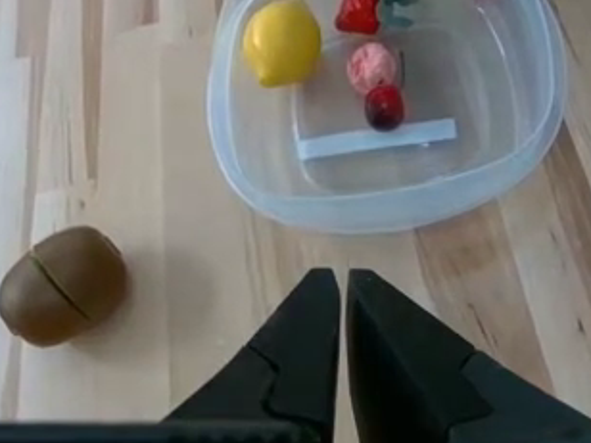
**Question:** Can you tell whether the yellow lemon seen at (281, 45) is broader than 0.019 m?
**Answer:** Yes.

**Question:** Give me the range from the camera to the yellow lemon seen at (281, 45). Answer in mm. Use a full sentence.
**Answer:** In camera coordinates, the yellow lemon seen at (281, 45) has a depth of 342 mm.

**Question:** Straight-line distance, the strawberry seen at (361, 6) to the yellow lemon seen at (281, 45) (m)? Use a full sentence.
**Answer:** distance from the strawberry seen at (361, 6) to the yellow lemon seen at (281, 45) is roughly 0.050 m

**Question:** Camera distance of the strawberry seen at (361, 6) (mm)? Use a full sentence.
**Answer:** The distance between the lens and the strawberry seen at (361, 6) is 344 mm.

